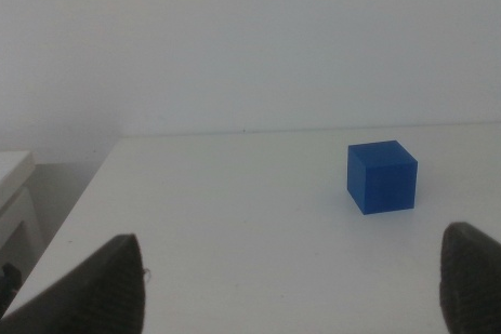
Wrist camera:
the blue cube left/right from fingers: 9 cm to the right
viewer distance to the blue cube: 44 cm
